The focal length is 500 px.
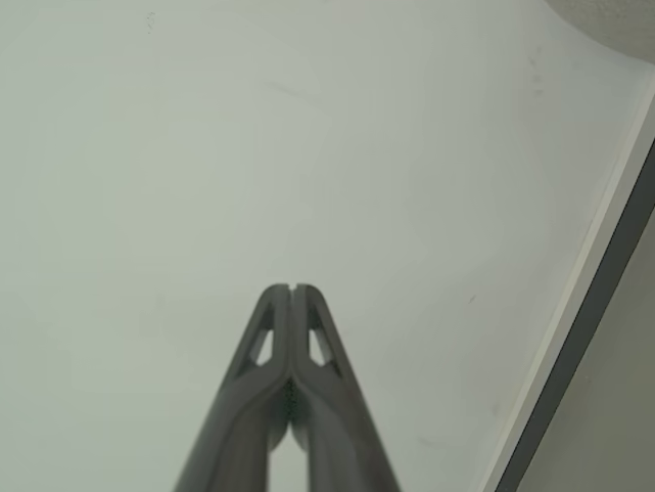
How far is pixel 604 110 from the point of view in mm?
584

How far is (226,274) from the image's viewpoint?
24.66 inches

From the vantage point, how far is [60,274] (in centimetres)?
60.5

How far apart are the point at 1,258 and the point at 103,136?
0.213 metres

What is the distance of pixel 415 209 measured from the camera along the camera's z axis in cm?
61.3

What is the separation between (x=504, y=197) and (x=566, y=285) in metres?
0.170

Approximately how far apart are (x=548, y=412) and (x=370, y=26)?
62.8 cm

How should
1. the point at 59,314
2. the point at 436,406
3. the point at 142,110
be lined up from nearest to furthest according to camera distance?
the point at 142,110 → the point at 59,314 → the point at 436,406

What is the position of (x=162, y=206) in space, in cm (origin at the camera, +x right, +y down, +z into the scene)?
(-19.7, -4.7, 58.0)

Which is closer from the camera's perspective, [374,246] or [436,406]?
[374,246]

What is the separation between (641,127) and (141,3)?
1.854ft

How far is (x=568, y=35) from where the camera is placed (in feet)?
1.781

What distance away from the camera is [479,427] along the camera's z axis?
2.576ft

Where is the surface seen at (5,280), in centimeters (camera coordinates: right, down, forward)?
(-41.0, 4.4, 60.0)

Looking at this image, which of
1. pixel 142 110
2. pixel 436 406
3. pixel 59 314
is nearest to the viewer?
pixel 142 110

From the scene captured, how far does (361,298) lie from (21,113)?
454 mm

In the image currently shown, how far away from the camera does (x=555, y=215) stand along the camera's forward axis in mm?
636

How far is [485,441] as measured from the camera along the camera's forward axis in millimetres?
801

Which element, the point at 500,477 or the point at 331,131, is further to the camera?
the point at 500,477

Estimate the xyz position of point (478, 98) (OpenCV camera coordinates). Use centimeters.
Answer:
(16.4, -16.2, 56.2)

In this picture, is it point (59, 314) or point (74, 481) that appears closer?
point (59, 314)

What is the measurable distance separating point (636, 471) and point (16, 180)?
2.769ft

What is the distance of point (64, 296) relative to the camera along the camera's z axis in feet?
2.031
